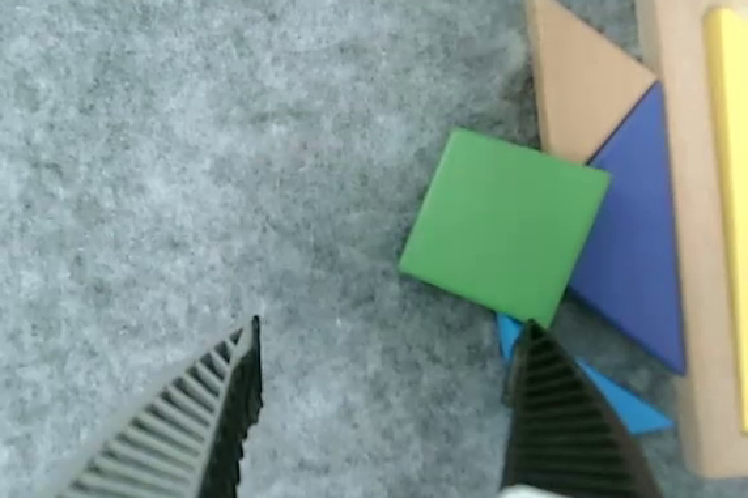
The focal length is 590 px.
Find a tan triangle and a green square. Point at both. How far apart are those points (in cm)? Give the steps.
Tan triangle: at (577, 76), depth ≈ 13.3 cm
Green square: at (506, 226), depth ≈ 12.7 cm
Offset in the image plane ≈ 3.8 cm
Depth offset = 13.3 - 12.7 = 0.6 cm
Total distance = √(offset in the image plane² + depth offset²) = √(3.8² + 0.6²) = 3.8 cm
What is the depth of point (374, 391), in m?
0.145
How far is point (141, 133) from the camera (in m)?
0.146
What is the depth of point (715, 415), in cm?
12.9
